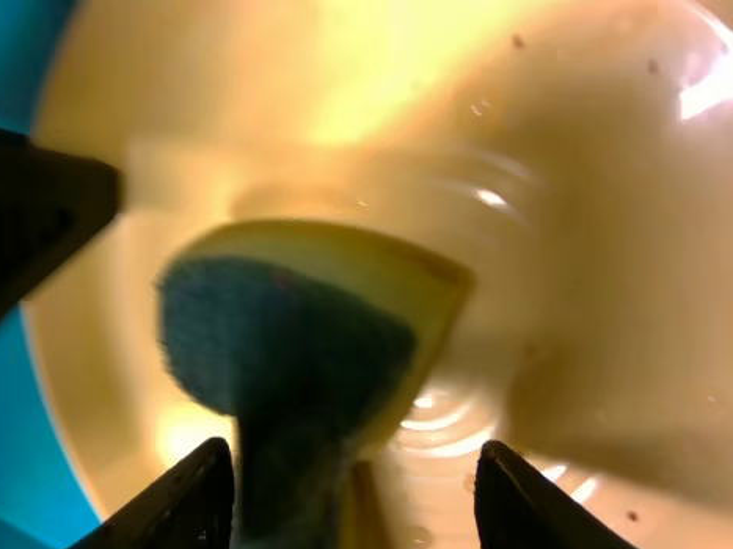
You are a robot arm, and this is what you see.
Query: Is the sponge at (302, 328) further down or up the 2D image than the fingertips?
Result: up
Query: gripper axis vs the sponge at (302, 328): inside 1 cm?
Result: no
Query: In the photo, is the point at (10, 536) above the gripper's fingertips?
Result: no
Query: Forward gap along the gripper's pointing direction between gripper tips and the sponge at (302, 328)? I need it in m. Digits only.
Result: 0.011
